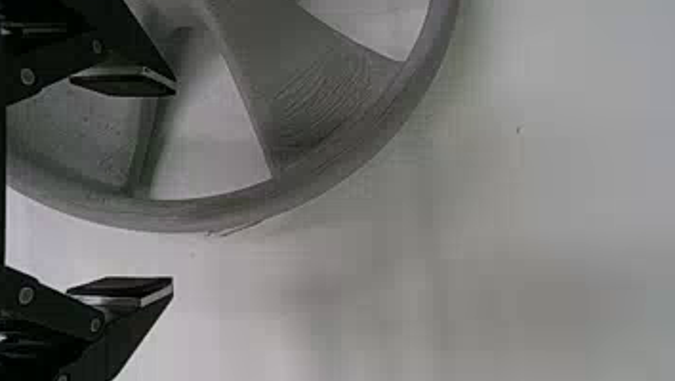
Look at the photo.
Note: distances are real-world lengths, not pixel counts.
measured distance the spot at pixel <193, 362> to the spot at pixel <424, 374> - 0.129 m
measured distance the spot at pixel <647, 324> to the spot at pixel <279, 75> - 0.243 m
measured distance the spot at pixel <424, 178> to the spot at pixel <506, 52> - 0.090 m
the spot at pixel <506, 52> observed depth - 0.239 m
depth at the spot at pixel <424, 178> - 0.235 m
